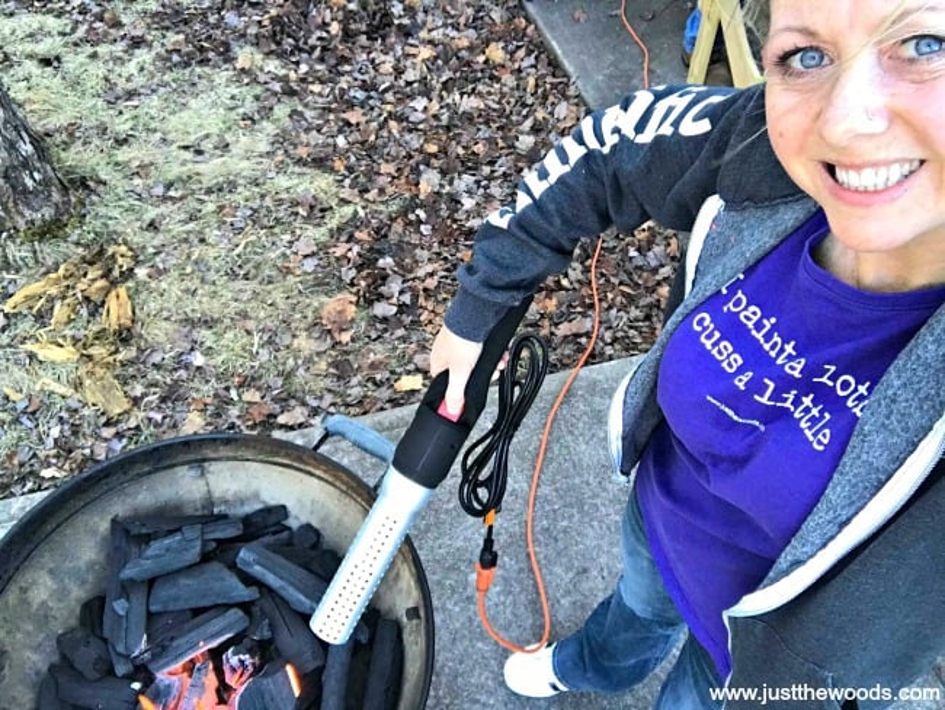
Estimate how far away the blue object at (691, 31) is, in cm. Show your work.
Opposite edges: (696, 7), (686, 53)
Actual size ≈ 22.0 cm
Size in pixels = √((696 − 686)² + (53 − 7)²) = 47 px
Focal length ≈ 820 px
Depth = focal length × actual size / size in pixels = 820 × 22.0 / 47 = 383.8 cm
